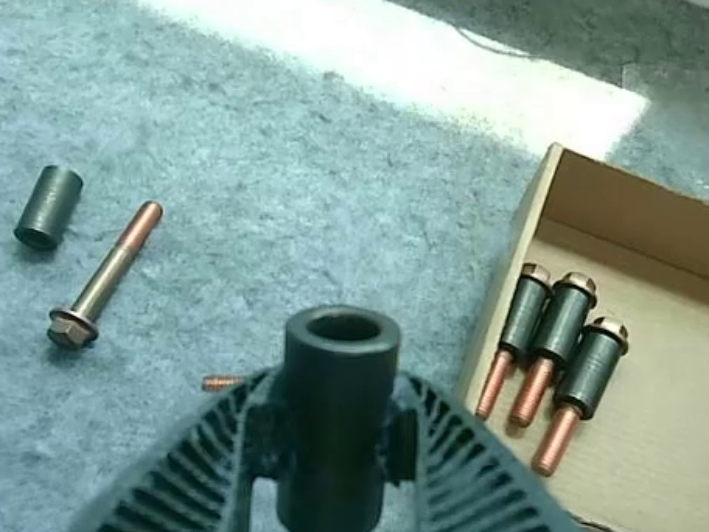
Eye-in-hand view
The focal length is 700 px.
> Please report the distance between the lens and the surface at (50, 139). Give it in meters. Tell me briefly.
From where the picture was taken, the surface at (50, 139) is about 0.339 meters away.
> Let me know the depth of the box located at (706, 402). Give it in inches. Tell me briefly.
The distance between the lens and the box located at (706, 402) is 12.2 inches.
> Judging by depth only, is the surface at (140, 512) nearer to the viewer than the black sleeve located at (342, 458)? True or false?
true
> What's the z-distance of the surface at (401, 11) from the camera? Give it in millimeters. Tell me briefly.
The distance from the camera to the surface at (401, 11) is 416 millimeters.
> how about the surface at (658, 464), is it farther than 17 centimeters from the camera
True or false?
true
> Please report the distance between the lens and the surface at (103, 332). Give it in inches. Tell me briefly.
The estimated depth of the surface at (103, 332) from the camera is 11.6 inches.
